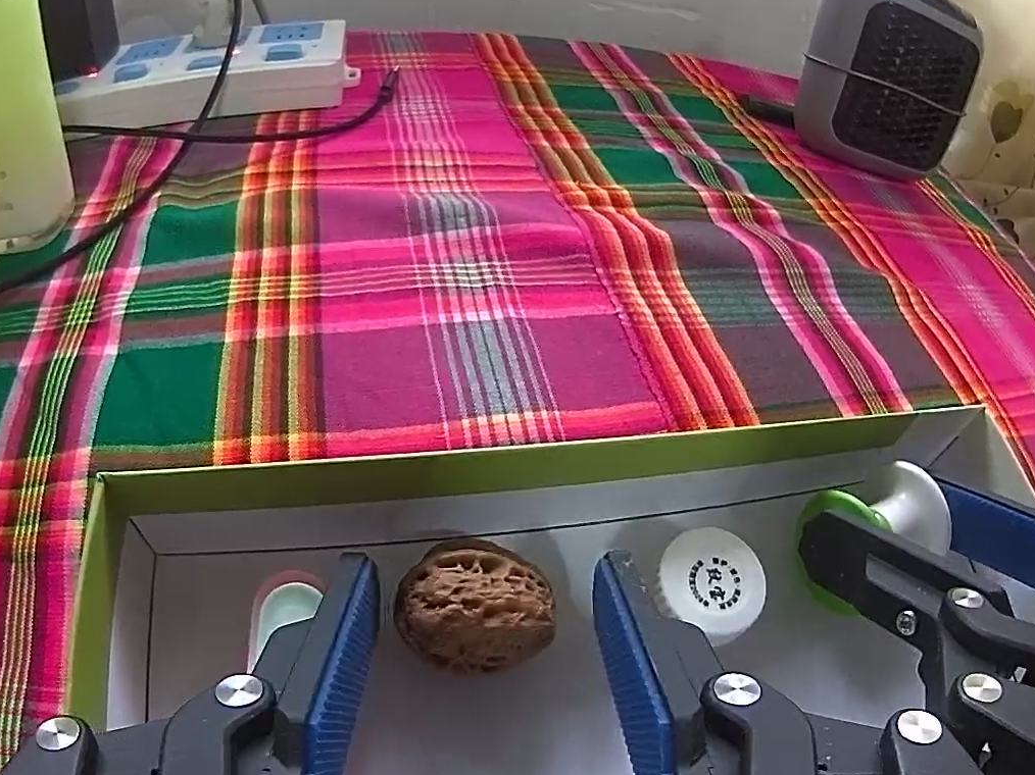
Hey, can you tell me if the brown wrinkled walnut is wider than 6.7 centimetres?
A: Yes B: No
B: No
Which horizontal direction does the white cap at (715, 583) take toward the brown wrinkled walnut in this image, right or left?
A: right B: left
B: left
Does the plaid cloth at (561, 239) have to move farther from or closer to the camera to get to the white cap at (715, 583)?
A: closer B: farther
A: closer
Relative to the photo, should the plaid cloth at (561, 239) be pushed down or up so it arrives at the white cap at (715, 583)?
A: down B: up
A: down
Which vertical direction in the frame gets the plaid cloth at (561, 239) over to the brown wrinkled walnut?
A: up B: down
B: down
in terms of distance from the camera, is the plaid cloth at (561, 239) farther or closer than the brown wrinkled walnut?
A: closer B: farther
B: farther
